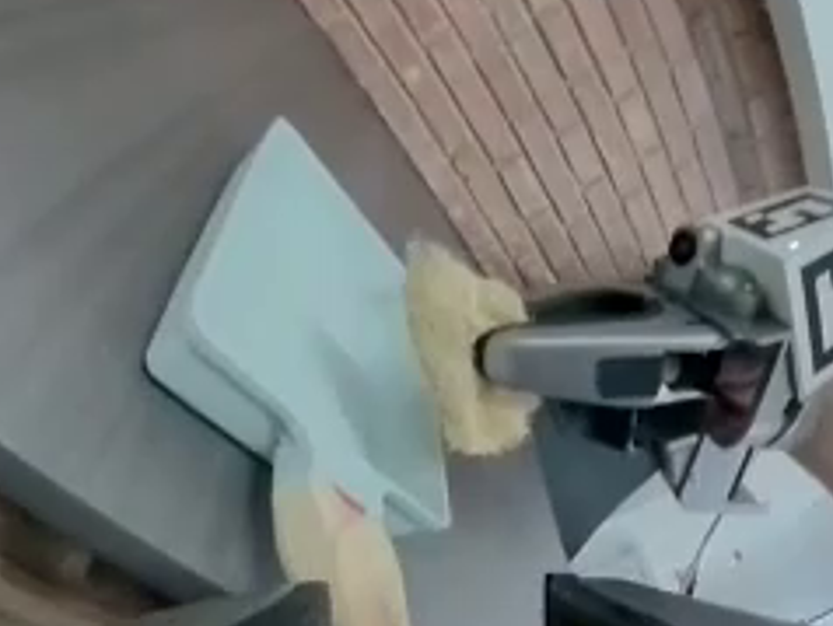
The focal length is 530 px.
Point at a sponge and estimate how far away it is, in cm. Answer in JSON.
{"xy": [456, 347], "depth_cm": 21.3}
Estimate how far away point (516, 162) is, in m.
0.881
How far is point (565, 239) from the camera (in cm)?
97.4
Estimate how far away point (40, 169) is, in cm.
15.7
